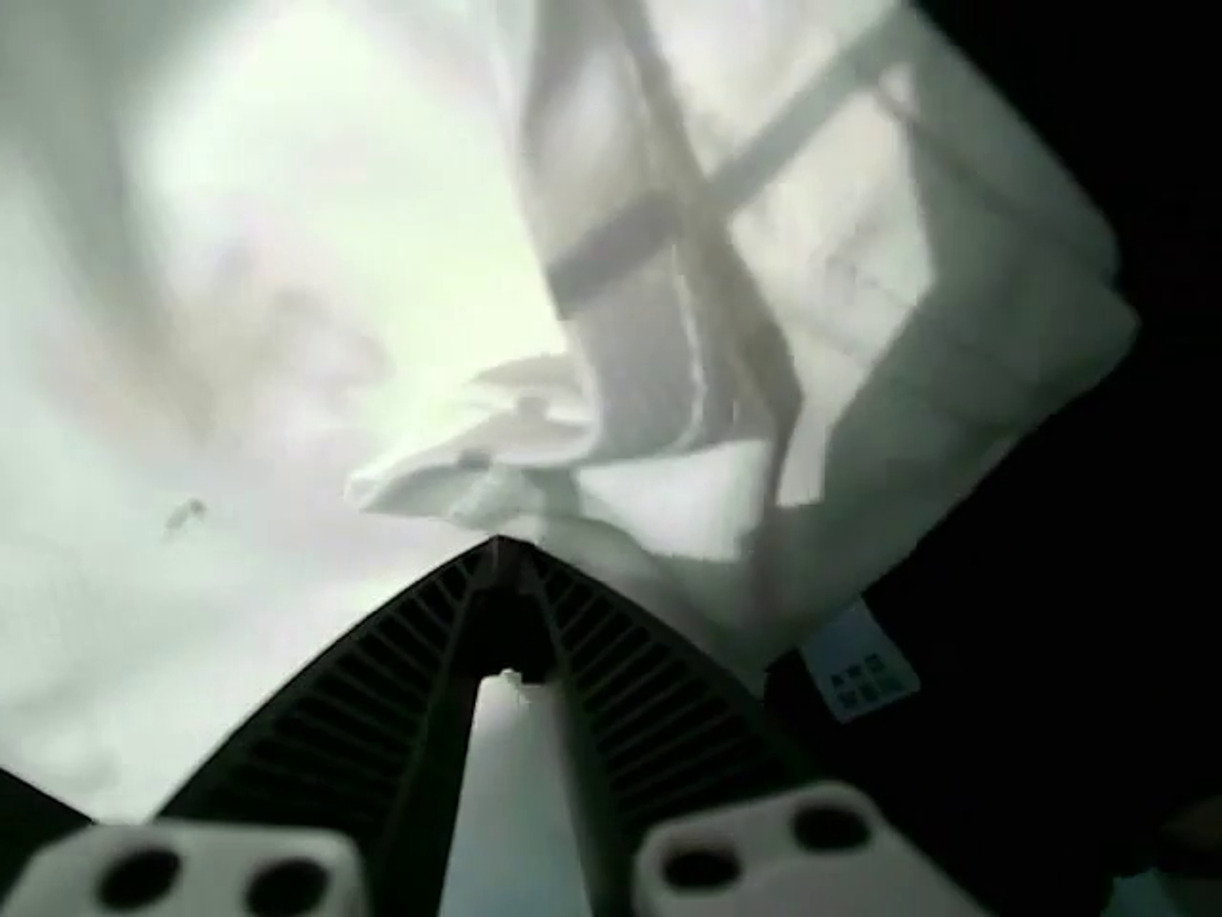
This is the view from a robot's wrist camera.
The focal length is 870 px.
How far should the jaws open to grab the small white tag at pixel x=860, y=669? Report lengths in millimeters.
About 15mm.
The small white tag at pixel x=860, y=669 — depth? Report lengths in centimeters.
14.7cm or so.
